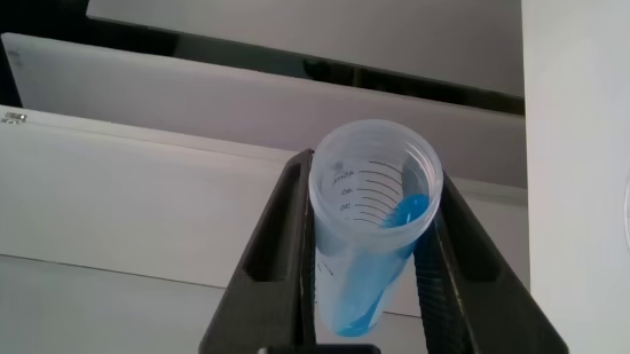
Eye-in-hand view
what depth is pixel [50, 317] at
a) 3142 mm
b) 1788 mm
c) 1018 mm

c

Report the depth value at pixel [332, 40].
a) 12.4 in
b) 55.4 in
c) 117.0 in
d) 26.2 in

b

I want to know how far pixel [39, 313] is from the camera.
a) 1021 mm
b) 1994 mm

a

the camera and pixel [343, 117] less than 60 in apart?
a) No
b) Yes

b

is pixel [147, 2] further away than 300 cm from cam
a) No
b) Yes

a

